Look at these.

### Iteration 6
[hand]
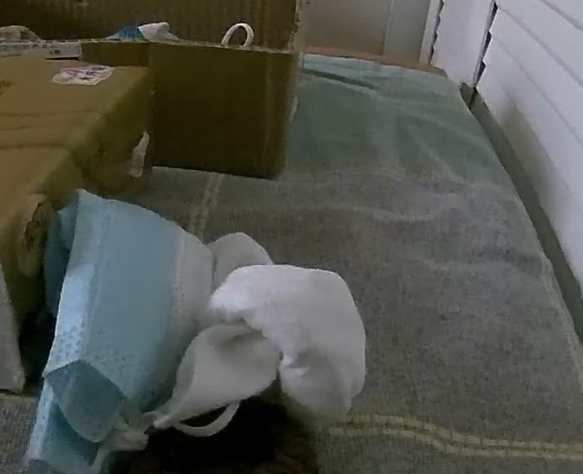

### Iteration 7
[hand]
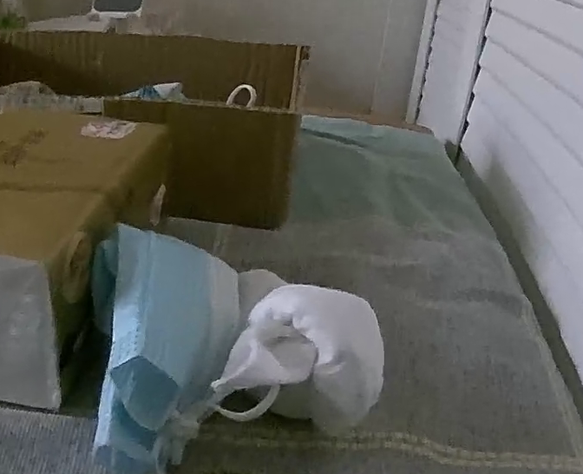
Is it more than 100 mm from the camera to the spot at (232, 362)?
yes
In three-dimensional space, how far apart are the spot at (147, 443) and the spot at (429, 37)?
Around 879 mm, point to point.
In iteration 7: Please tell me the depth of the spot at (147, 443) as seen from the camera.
That's 162 mm.
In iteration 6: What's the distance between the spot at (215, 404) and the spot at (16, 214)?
Looks like 71 mm.
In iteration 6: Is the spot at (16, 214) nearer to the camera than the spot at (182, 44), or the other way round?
Pretty sure it's the spot at (16, 214).
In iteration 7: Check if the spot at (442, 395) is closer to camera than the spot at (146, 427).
no
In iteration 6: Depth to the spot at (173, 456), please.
Close to 148 mm.
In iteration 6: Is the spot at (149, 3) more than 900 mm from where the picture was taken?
no
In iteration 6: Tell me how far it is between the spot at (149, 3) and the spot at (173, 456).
It's about 312 mm.
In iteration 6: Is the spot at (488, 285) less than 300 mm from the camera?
yes
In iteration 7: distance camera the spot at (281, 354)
It's 171 mm away.
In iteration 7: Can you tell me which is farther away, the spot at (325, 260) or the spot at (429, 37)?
The spot at (429, 37), I'd say.
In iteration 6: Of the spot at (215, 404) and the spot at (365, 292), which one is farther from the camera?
I'd go with the spot at (365, 292).
